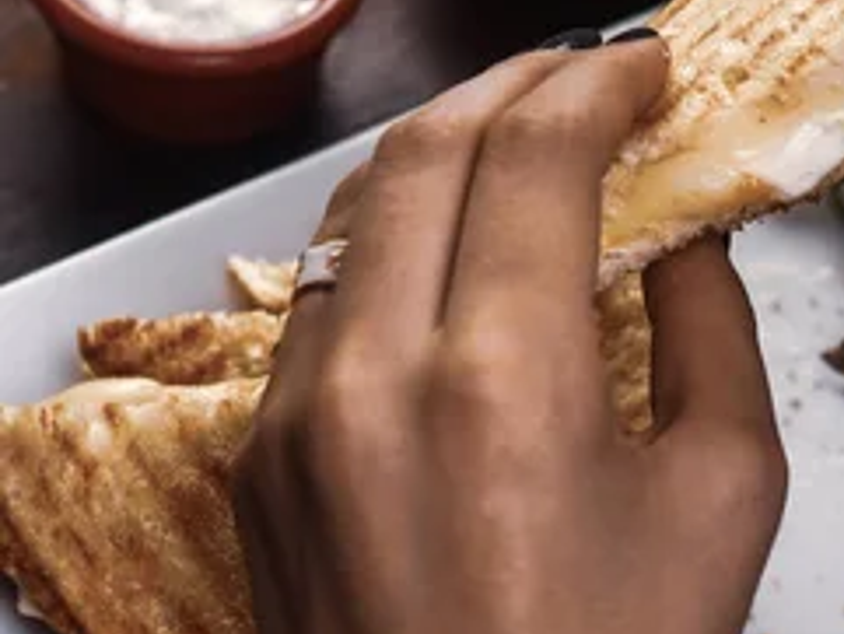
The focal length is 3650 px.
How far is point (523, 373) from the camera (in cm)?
57.4
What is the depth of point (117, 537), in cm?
69.0
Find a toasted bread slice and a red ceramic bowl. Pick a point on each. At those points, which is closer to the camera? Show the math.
Toasted bread slice: pixel (838, 54), depth ≈ 67.2 cm
Red ceramic bowl: pixel (194, 68), depth ≈ 77.6 cm
Comparison: 67.2 < 77.6
Answer: toasted bread slice
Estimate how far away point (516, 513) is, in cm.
57.0
